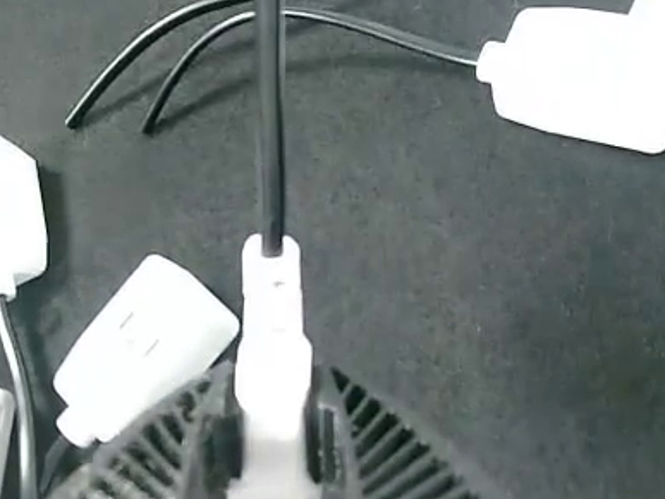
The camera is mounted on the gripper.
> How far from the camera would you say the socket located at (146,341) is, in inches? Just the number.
8.2
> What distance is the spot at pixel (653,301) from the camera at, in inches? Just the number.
7.3
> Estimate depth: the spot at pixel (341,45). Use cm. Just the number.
25.0
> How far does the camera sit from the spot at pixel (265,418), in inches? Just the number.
4.7
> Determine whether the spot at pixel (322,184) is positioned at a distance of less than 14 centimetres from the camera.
No.
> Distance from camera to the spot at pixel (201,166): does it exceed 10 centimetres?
Yes.
